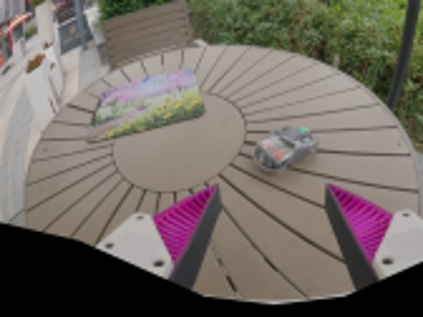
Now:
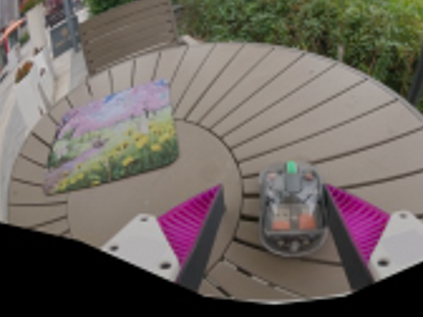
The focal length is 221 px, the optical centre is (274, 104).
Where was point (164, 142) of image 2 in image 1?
[195, 104]
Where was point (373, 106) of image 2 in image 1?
[340, 90]
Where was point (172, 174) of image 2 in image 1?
[201, 122]
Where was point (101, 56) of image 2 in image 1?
[123, 52]
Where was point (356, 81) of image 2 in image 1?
[331, 74]
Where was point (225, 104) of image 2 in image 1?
[236, 84]
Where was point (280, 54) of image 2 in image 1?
[277, 54]
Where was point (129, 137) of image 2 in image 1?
[167, 102]
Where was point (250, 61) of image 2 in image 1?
[254, 59]
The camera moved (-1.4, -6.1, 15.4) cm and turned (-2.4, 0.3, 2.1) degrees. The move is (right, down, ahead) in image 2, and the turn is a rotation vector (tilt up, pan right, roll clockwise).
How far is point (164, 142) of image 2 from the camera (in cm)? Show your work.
Match in image 1: (195, 104)
Lens distortion: too large to triangulate
Estimated depth: about 26.5 cm
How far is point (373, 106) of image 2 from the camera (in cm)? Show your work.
Match in image 1: (340, 90)
Lens distortion: too large to triangulate
Estimated depth: about 32.9 cm
